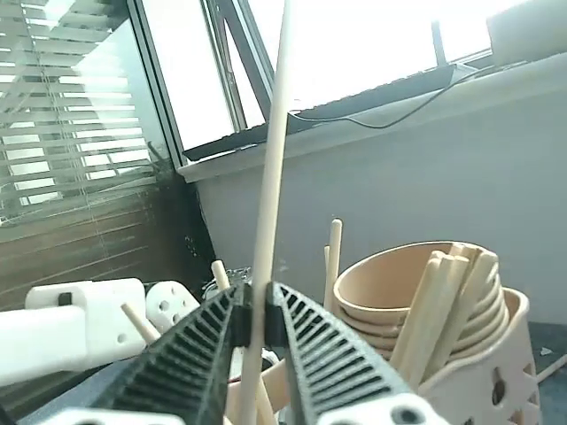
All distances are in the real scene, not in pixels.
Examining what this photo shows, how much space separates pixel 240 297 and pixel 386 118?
1.493 feet

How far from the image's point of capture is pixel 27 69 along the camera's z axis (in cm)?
71.6

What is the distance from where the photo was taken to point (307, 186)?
26.46 inches

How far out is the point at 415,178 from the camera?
21.12 inches

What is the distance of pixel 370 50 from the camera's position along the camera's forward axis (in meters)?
0.619

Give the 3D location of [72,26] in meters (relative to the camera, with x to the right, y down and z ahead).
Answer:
(-0.404, -0.355, 0.780)

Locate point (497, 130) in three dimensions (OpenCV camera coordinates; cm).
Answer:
(24.0, -8.8, 44.8)

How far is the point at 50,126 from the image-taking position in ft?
2.379

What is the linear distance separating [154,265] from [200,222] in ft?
0.444

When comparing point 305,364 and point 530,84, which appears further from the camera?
point 530,84

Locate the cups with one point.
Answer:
[386, 285]

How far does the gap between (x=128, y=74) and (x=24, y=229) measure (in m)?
0.374

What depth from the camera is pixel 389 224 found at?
585mm

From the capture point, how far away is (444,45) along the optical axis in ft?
1.770

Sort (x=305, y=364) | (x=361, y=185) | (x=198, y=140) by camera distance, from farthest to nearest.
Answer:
(x=198, y=140), (x=361, y=185), (x=305, y=364)

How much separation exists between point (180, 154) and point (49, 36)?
1.043ft

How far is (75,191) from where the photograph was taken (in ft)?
2.395

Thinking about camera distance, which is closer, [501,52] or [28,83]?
[501,52]
